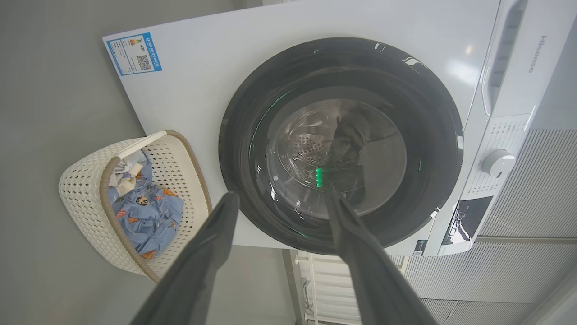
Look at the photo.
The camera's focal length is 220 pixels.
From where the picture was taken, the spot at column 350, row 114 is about 17 inches away.
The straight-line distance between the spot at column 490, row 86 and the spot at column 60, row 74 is 28 inches.
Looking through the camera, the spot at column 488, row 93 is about 14 inches away.
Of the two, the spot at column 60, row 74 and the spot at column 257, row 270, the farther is the spot at column 257, row 270.
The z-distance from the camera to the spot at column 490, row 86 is 14 inches.
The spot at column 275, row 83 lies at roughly 15 inches from the camera.
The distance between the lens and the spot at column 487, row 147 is 16 inches.
